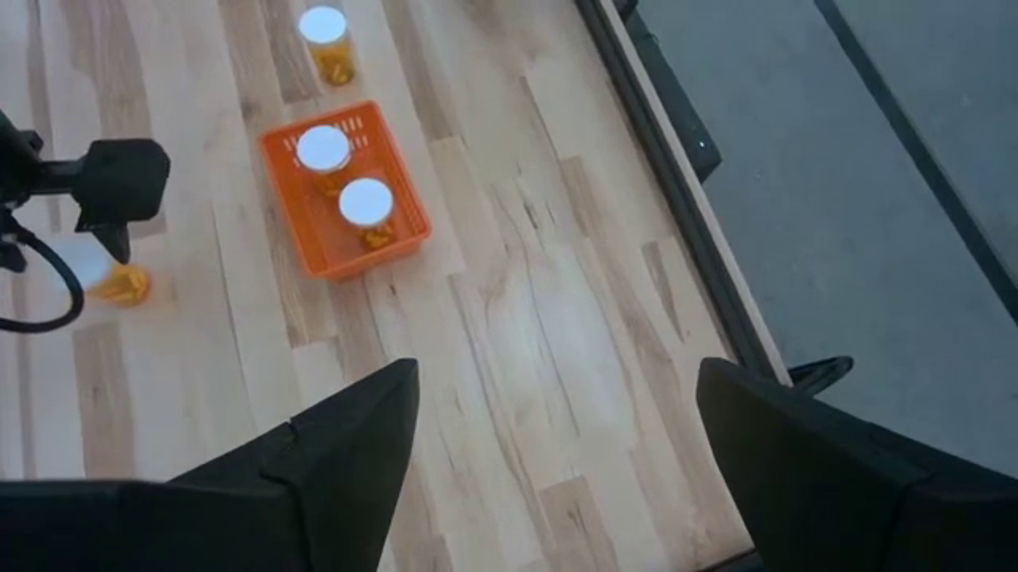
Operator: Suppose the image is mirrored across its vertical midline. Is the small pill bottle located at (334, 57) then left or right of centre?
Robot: right
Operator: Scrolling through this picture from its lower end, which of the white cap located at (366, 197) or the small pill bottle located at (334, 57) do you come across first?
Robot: the white cap
